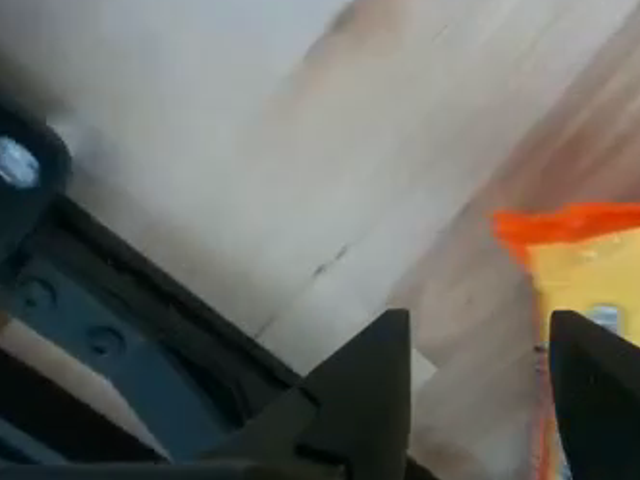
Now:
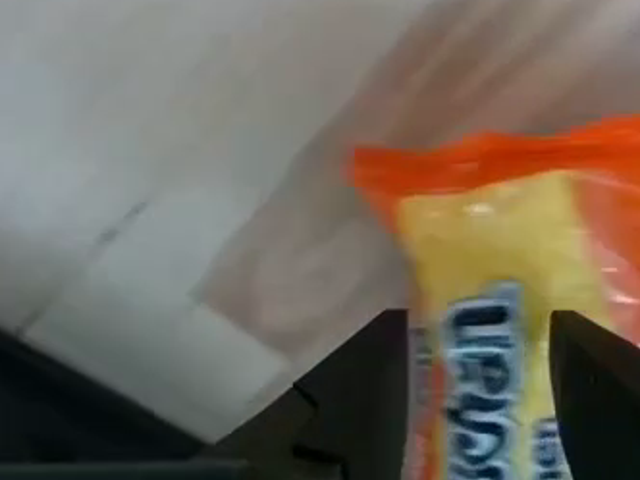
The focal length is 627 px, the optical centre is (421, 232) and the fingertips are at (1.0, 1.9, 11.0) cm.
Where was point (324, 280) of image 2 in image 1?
[468, 306]
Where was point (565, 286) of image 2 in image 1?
out of view
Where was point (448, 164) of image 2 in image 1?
[561, 223]
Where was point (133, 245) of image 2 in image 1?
[336, 277]
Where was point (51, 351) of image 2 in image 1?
[273, 354]
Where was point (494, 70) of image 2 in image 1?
[594, 157]
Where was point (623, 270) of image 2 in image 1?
out of view
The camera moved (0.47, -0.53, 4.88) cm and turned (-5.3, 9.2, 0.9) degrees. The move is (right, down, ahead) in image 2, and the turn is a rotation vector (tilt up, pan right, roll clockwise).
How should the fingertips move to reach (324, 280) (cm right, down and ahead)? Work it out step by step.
Match in image 1: (468, 306)
Lens distortion: small
With the camera's turn undone = (468, 306) rotated by (5.3, -9.2, -0.9) degrees = (368, 248)
Shift in x = 368 − 324 = 44 px
Pixels from centre = 368 − 421 = -53 px
Depth = (focal length × move right − pixels from centre × move ahead) ÷ shift = (627 × 0.47 − (-53) × 4.88) ÷ 44 = (294.69 − (-258.64)) ÷ 44 = 553.33 ÷ 44 = 12.6 cm
Right of the camera = (x − centre x) × depth ÷ focal length = (324 − 421) × 12.6 ÷ 627 = -1.9 cm
Down from the camera = (y − centre y) × depth ÷ focal length = (280 − 232) × 12.6 ÷ 627 = 1.0 cm
From the fingertips = (right, down, depth) − fingertips = (-1.9, 1.0, 12.6) − (1.0, 1.9, 11.0) = (-2.9, -0.9, 1.6) cm
Is that point where the fingertips would close? no
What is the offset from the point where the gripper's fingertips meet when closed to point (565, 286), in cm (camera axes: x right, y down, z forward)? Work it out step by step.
Match in image 1: out of view, so can't triangulate
Depth by eye ≈ 11.3 cm
Right of the camera = (x − centre x) × depth ÷ focal length = (565 − 421) × 11.3 ÷ 627 = 2.6 cm
Down from the camera = (y − centre y) × depth ÷ focal length = (286 − 232) × 11.3 ÷ 627 = 1.0 cm
From the fingertips = (right, down, depth) − fingertips = (2.6, 1.0, 11.3) − (1.0, 1.9, 11.0) = (1.6, -0.9, 0.3) cm
Is that point where the fingertips would close? maybe
